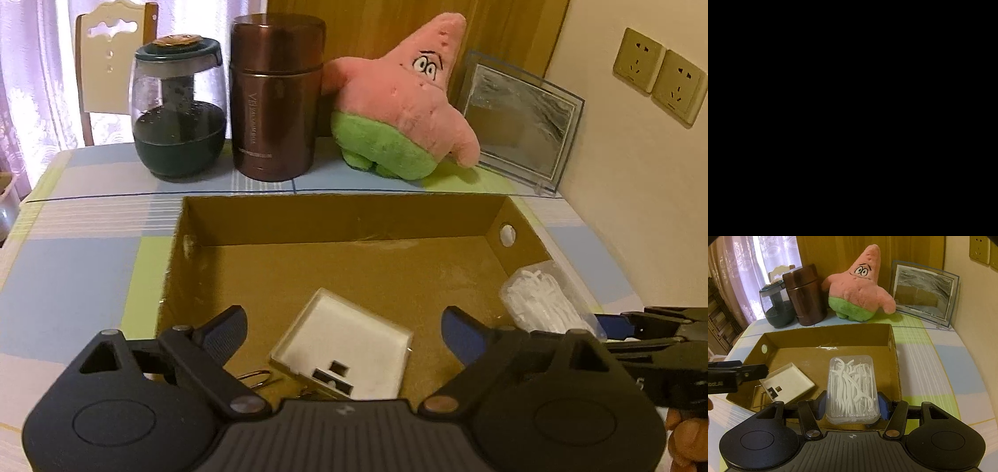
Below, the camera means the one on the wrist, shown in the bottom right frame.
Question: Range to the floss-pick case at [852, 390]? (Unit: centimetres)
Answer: 13.4

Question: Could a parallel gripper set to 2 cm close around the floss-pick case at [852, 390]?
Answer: No.

